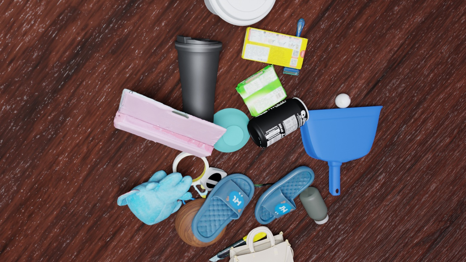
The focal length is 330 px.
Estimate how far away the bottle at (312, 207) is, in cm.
98.1
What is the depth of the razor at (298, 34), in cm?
85.1
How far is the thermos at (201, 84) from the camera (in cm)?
78.3
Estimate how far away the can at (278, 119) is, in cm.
85.5
